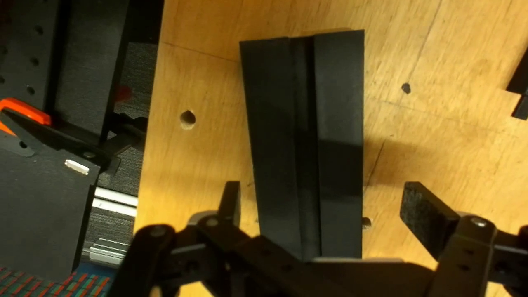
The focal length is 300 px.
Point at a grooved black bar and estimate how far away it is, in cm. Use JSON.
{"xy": [340, 46], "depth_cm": 15.4}
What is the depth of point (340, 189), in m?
0.179
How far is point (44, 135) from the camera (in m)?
0.246
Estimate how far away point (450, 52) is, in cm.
16.7
